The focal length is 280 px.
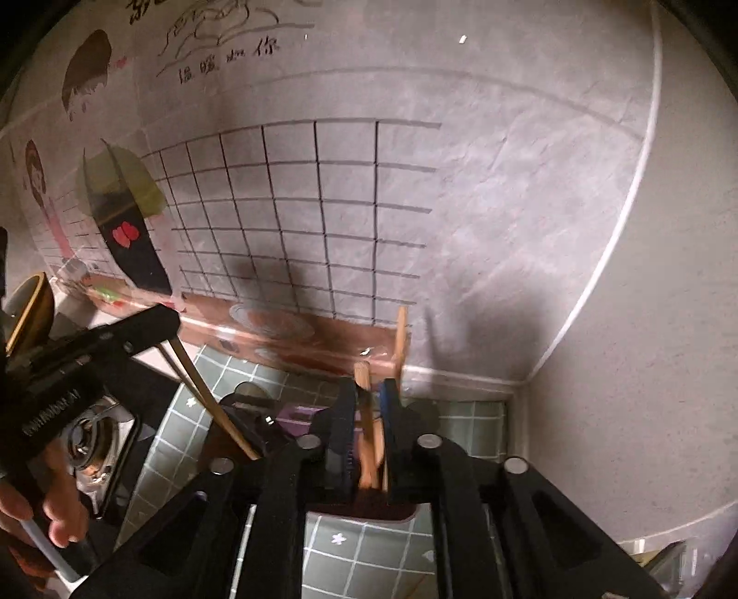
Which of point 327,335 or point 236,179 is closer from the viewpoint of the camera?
point 236,179

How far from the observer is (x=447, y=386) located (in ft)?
1.036

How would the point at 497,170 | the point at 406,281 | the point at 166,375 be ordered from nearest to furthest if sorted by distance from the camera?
the point at 497,170 → the point at 406,281 → the point at 166,375

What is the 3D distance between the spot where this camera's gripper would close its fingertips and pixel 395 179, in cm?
13.2

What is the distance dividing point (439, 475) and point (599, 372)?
0.590ft

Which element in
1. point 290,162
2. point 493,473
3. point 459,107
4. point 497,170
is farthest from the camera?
point 290,162

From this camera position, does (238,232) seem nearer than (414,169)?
No

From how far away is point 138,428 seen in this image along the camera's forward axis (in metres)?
0.296

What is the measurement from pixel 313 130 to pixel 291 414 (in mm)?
227

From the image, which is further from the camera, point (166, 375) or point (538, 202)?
point (166, 375)

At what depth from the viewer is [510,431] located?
0.904 feet

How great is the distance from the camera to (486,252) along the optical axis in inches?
7.67

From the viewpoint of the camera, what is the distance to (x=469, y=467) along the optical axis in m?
0.063

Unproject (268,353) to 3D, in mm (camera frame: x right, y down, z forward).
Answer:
(-130, 53, 355)

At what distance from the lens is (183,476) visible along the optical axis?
26.3cm

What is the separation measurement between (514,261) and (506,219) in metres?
0.036

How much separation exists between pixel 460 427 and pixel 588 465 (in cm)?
18.0

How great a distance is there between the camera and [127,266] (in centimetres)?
32.4

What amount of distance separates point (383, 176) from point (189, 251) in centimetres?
23.1

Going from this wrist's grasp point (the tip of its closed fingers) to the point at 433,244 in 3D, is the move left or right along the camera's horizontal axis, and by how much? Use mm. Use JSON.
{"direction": "right", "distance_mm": 48}

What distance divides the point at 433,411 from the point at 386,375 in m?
0.076

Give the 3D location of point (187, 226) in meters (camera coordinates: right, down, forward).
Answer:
(-0.186, -0.089, 0.241)

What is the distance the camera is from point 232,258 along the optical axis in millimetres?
262

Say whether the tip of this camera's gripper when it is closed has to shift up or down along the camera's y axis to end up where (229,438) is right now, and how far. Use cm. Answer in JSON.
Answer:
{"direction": "down", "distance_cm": 8.1}

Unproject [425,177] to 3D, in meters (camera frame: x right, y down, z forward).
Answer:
(0.037, -0.087, 0.166)

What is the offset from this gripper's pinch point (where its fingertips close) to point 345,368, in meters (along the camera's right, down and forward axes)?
(-0.027, 0.031, 0.208)

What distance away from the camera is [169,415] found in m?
0.312
